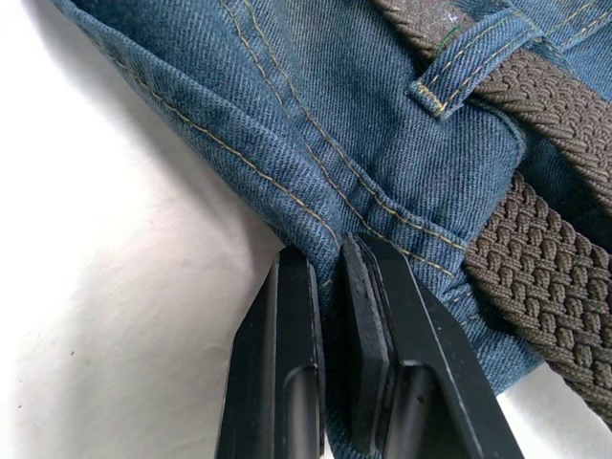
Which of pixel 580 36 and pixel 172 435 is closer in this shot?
pixel 172 435

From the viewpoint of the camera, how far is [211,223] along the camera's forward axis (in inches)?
4.03

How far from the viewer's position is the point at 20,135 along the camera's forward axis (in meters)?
0.106

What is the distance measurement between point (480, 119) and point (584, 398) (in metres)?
0.071

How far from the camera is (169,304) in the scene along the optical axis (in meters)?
0.099

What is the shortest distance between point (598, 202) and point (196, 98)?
0.100 m

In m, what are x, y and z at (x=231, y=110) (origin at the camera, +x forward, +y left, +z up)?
(0.083, 0.016, 0.025)

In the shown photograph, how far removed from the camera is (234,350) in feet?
0.204

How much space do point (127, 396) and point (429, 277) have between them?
0.264 ft

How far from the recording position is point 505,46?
98 millimetres

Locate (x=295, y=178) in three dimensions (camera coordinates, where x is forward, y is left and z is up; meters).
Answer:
(0.081, 0.002, 0.010)

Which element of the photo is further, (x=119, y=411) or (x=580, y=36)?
(x=580, y=36)

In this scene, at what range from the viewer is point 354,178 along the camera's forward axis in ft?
0.323

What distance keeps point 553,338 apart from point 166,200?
103mm

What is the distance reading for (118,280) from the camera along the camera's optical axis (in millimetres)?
100

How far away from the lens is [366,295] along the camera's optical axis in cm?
6.7

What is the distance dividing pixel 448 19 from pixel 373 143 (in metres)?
0.042

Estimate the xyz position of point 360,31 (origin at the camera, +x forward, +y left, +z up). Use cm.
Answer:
(10.7, -1.6, 5.6)

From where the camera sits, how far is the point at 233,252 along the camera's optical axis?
0.101 metres

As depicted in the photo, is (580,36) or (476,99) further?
(580,36)
